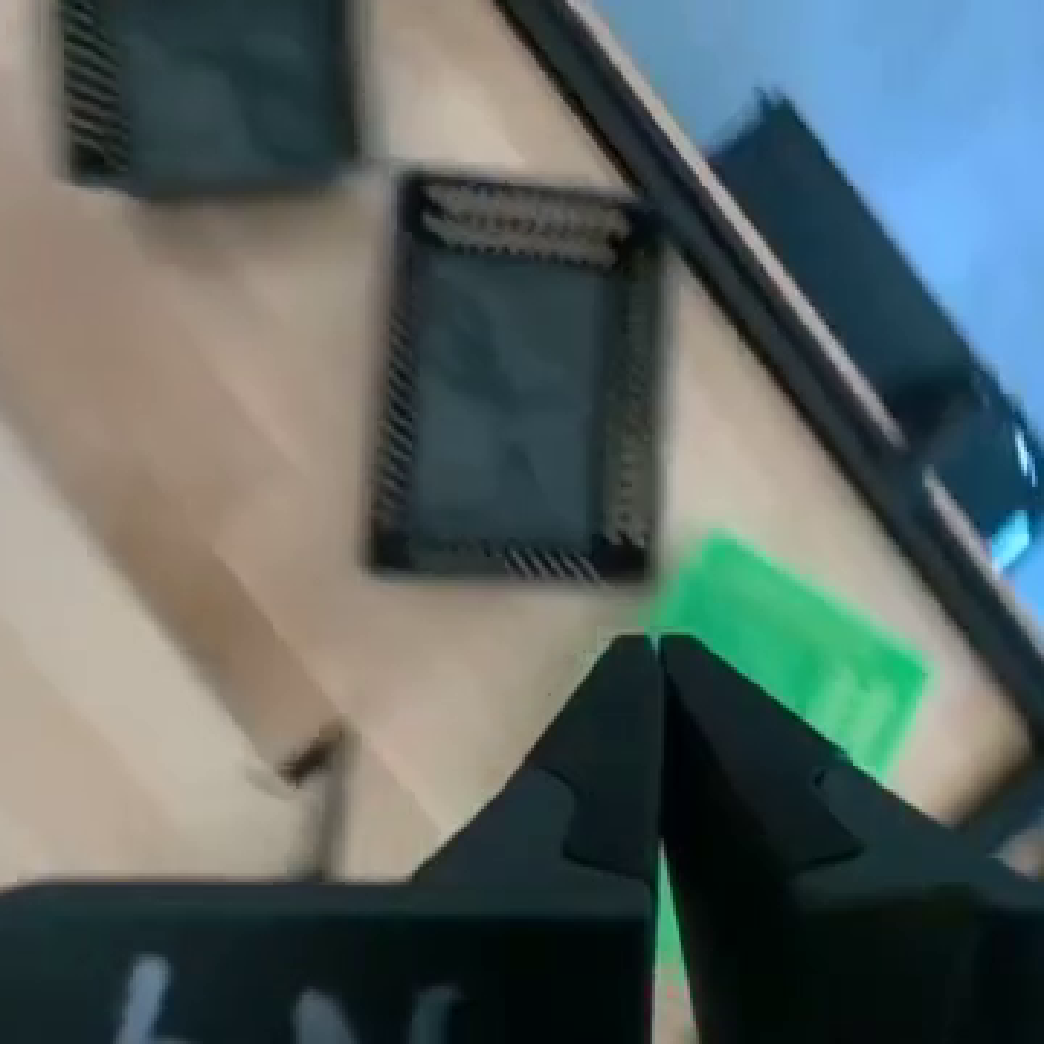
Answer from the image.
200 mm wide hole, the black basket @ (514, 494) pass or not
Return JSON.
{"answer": true}
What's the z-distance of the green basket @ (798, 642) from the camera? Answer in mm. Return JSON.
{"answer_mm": 401}
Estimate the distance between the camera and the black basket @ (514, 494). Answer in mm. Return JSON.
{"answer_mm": 411}
